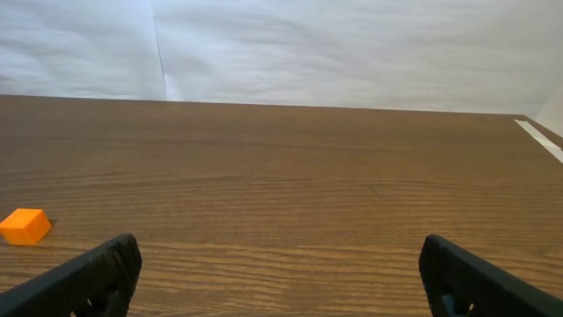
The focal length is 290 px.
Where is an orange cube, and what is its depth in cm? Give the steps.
Location: (24, 225)
Edge pixels: (25, 208), (25, 245)
Size in pixels = 245 - 208 = 37 px
Real size ≈ 3.8 cm
Depth = focal length * real size / size in pixels = 290 * 3.8 / 37 = 29.8 cm
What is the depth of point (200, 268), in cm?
28.1
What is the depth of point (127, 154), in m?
0.441
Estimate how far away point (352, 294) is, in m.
0.266
